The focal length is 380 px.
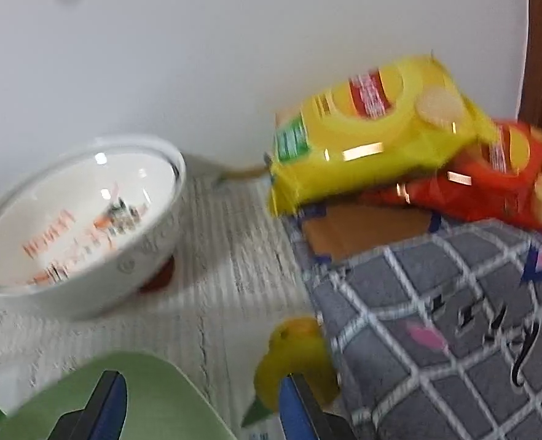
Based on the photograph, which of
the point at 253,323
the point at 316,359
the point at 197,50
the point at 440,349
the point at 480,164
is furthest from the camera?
the point at 197,50

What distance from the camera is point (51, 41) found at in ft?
0.928

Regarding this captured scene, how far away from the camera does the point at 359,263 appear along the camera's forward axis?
0.221m

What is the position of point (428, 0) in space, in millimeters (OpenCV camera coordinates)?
(174, -236, 329)

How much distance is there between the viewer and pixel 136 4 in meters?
0.287

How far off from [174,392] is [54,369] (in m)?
0.104

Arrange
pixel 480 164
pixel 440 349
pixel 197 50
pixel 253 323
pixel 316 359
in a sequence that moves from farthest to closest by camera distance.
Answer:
pixel 197 50 → pixel 480 164 → pixel 253 323 → pixel 316 359 → pixel 440 349

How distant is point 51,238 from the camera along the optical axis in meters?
0.313

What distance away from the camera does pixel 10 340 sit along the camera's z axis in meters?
0.240

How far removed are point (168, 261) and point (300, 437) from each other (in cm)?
23.2

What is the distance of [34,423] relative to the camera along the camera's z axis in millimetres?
168

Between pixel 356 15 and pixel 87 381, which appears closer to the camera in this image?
pixel 87 381

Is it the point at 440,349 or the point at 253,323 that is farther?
the point at 253,323

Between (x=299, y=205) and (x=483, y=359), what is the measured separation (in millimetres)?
187

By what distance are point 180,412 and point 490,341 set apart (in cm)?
18.3

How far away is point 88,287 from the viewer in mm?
209

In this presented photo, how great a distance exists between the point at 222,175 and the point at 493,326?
11.45 inches

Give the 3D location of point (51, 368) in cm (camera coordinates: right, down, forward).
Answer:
(-15.2, 10.1, 21.7)

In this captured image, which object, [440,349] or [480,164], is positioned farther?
[480,164]

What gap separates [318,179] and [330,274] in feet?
0.294

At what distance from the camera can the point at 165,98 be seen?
1.134ft

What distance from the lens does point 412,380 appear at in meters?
0.151

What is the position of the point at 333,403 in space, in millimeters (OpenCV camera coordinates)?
(40, 104, 201)
